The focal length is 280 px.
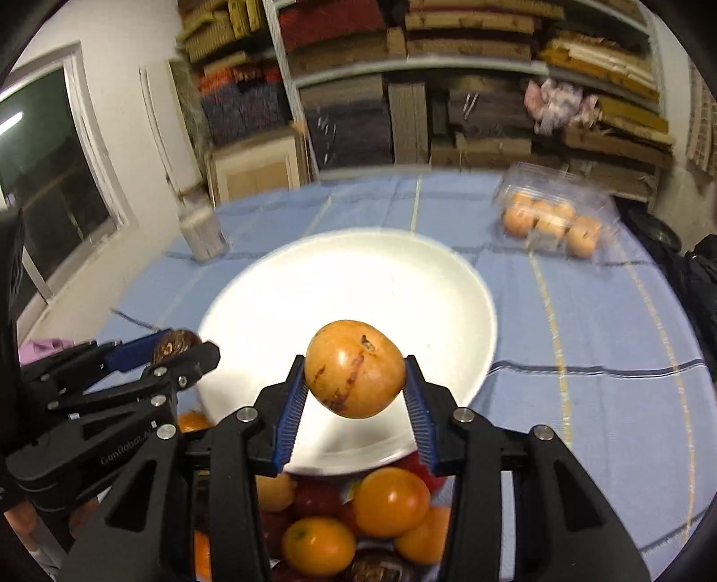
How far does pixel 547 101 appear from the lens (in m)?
0.692

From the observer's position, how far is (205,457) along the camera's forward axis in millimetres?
59

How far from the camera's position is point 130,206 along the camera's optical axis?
964mm

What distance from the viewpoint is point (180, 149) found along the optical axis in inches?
45.07

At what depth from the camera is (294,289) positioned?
0.981 ft

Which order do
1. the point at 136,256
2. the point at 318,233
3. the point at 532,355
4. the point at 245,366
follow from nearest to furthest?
1. the point at 532,355
2. the point at 245,366
3. the point at 318,233
4. the point at 136,256

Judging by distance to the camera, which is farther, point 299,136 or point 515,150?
point 299,136

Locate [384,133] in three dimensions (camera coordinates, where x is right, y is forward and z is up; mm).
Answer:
(138, 1100, 739)

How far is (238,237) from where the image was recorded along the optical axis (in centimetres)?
45.6

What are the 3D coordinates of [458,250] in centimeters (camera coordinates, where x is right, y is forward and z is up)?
(12.5, 31.3, 5.3)

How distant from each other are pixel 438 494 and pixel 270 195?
2.023 feet

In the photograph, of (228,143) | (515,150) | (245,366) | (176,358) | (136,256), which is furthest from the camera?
(228,143)

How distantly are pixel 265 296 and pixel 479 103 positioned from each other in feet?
3.850

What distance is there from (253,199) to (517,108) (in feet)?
3.640

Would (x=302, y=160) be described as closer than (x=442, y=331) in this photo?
No

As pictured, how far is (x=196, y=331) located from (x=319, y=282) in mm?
163

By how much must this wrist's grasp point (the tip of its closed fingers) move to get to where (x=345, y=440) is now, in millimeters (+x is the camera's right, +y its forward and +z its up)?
(-7, 39, -62)

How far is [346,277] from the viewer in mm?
301

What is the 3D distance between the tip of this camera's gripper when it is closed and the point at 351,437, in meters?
0.072

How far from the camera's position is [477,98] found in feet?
2.803

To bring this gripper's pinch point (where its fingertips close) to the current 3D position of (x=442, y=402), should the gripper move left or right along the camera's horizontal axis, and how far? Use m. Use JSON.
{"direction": "right", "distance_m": 0.028}

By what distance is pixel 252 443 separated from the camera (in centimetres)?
6.6

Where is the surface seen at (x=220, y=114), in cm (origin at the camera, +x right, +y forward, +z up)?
(-77.0, 119.4, 103.8)

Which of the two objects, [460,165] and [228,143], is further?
[228,143]

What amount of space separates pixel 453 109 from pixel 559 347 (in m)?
1.137

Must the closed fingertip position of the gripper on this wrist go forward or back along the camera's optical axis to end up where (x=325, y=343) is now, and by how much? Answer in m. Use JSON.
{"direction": "back", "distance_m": 0.025}

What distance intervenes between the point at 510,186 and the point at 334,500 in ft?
1.240
